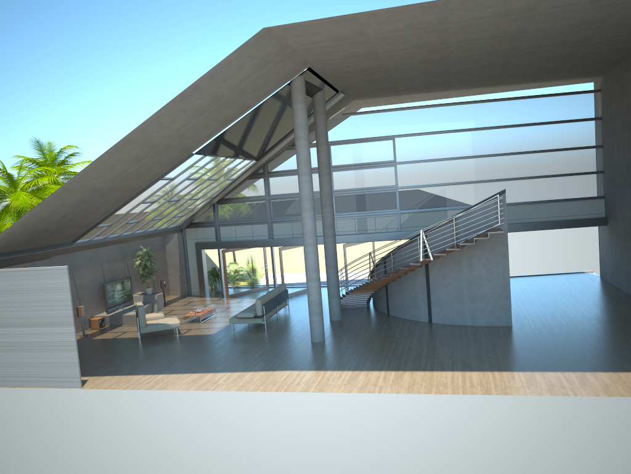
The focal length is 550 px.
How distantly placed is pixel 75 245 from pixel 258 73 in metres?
7.94

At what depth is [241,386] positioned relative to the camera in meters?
11.6

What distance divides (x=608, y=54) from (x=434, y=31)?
6.72m

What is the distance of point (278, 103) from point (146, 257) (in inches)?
343

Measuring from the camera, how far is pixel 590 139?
63.2 feet

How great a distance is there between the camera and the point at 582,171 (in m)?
19.3

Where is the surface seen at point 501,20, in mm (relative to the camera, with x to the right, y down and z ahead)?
(3803, -4407, 11150)

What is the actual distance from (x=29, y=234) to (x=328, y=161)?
326 inches

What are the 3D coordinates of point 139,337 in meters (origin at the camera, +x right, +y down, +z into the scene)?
(-5.20, 2.96, 16.16)

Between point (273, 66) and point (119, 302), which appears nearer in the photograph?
point (273, 66)

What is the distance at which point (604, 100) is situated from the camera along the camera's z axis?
18599 millimetres

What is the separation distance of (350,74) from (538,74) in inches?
263

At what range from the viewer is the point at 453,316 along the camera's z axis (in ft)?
49.5

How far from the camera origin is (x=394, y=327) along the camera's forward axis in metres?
15.4

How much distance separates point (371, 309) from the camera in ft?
58.5

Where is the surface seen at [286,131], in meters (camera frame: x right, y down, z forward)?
(-0.97, -3.51, 18.14)

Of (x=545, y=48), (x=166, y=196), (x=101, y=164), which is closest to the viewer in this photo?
(x=101, y=164)

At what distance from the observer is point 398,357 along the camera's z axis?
12.7 meters

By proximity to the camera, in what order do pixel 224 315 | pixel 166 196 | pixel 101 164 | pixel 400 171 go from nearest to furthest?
pixel 101 164 → pixel 166 196 → pixel 224 315 → pixel 400 171

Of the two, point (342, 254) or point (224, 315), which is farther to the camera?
point (342, 254)

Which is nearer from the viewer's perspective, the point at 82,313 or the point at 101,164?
the point at 101,164

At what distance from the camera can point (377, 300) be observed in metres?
17.7

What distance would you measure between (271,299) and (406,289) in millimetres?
4213
